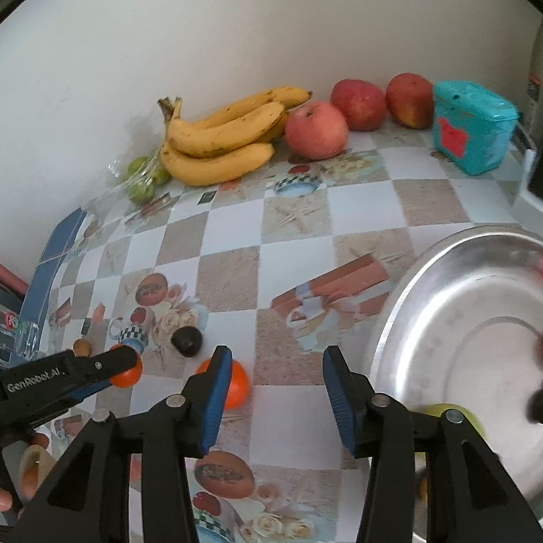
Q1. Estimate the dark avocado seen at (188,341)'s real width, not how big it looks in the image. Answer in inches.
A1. Maybe 1.0 inches.

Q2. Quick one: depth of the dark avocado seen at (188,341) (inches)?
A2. It's 7.8 inches away.

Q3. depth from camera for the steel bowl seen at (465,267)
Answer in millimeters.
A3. Depth: 153 millimeters.

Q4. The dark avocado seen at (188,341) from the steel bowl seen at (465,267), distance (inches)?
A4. Roughly 8.9 inches.

